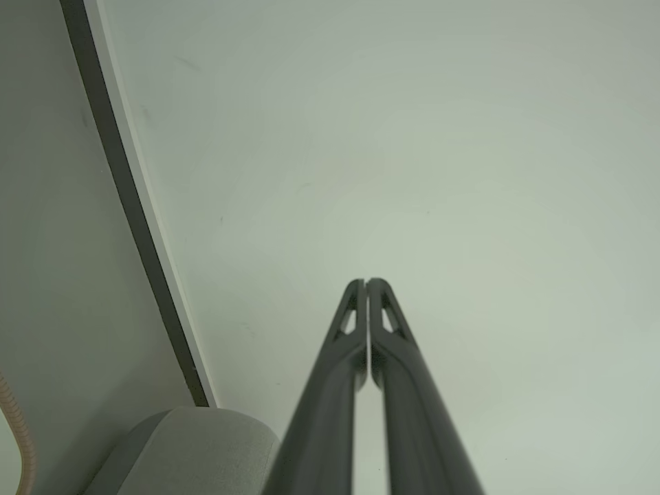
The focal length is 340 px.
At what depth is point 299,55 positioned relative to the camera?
1.798 feet

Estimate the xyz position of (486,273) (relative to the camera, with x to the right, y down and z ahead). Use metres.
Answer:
(0.329, 0.054, 0.677)

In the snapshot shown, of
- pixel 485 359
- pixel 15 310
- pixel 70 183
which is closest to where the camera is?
pixel 15 310

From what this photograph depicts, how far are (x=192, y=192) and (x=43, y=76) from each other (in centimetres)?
27.1

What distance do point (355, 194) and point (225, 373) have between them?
594mm

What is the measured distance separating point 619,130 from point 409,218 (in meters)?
0.393

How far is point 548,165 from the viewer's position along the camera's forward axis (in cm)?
57.3

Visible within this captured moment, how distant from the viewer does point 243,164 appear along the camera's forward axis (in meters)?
0.638

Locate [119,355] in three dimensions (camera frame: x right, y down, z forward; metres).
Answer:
(-0.424, 0.219, 0.692)

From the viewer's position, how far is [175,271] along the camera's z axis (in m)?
0.759

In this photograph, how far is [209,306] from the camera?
0.794 metres

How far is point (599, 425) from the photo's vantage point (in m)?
0.840

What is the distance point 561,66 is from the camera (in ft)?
1.661

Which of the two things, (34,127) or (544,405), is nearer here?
(34,127)

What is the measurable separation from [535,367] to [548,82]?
2.104ft

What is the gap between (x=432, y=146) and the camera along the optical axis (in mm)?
584

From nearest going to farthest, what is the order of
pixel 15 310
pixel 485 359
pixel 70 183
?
pixel 15 310
pixel 70 183
pixel 485 359

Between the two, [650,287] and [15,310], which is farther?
[650,287]

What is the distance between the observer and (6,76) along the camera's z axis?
0.476 meters

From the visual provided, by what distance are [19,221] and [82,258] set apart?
0.397 feet

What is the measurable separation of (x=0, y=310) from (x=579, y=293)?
3.335 ft

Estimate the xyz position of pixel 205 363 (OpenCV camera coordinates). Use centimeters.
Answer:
(-32.1, 30.0, 87.7)

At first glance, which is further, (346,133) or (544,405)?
(544,405)
